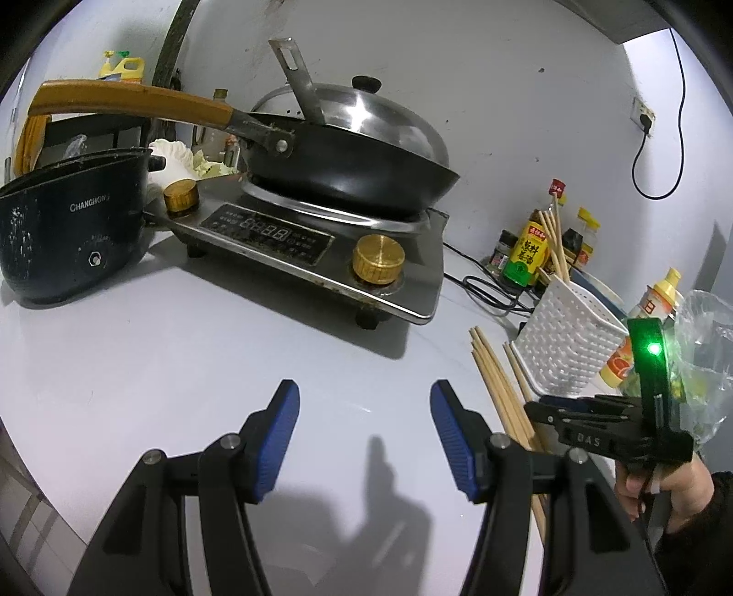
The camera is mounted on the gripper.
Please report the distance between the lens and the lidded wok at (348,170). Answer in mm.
About 243 millimetres.
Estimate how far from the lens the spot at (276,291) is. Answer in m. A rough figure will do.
About 0.29 metres.
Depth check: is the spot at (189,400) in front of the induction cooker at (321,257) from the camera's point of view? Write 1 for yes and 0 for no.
1
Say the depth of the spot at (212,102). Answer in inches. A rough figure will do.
About 6 inches.
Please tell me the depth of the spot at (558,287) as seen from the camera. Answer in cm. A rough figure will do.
About 27 centimetres.
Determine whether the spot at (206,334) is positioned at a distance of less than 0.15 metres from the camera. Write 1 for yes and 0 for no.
0
